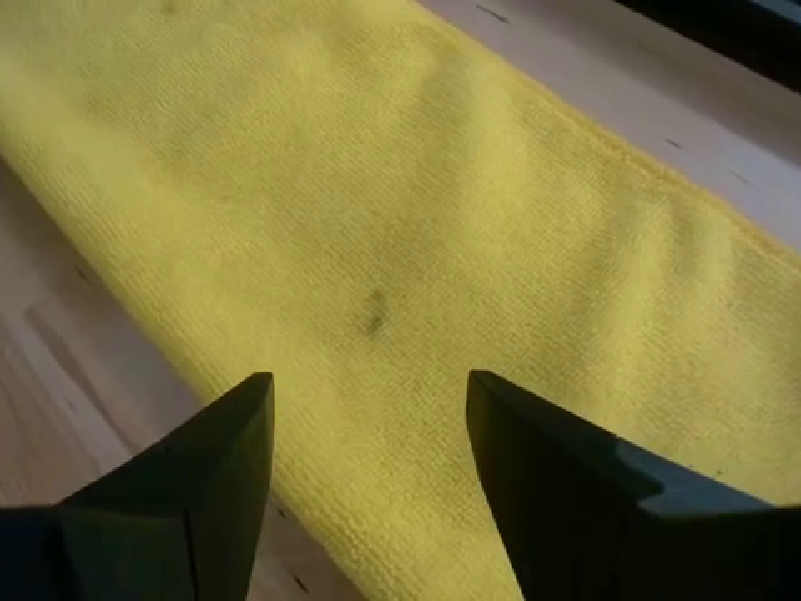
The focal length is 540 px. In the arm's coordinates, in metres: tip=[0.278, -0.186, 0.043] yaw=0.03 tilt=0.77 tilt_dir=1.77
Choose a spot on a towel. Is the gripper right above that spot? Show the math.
Towel: pixel (361, 224)
Where the gripper would land: (389, 435)
Gap right in the picture ≈ -0.006 m
Gap up in the picture ≈ 0.069 m
Picture right, in the arm's axes = (cos(yaw), sin(yaw)) = (cos(0.03), sin(0.03)) = (1.000, 0.030)
Picture up, in the arm's axes = (-sin(yaw), cos(yaw)) = (-0.030, 1.000)
Move = gap right × picture right + gap up × picture up = -0.006 × (1.000, 0.030) + 0.069 × (-0.030, 1.000) = (-0.008, 0.069) m
Goal = tip + move = (0.278, -0.186) + (-0.008, 0.069) = (0.270, -0.117) m
Distance to move = √((-0.008)² + 0.069²) = 0.069 m
Lined up (within 0.02 m)? 0.069 ≥ 0.02, so no
